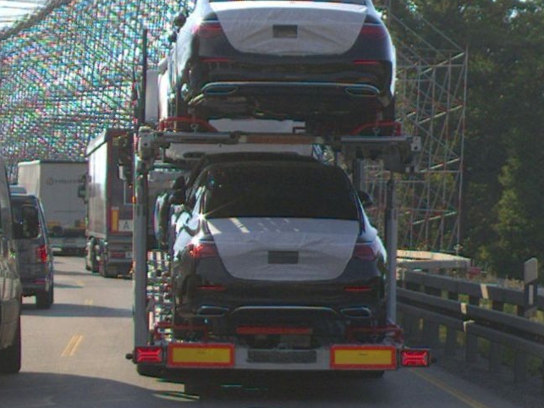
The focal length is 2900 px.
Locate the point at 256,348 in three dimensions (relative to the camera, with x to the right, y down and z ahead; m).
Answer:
(-0.13, 1.19, 24.07)

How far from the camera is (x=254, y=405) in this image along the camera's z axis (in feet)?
78.5

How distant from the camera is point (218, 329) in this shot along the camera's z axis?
984 inches

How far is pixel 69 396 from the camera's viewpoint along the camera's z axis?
2488cm

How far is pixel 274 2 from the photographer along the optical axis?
79.2 ft

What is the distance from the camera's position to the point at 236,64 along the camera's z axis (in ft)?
78.7

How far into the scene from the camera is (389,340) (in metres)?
24.6

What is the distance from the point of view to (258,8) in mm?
24132

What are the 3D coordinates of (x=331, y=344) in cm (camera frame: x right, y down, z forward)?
(53, 126, 2595)

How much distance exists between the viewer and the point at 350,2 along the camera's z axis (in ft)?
79.2

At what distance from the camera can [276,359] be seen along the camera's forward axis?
24.1 meters

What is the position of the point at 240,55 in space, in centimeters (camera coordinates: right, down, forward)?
(-26, -122, 2410)
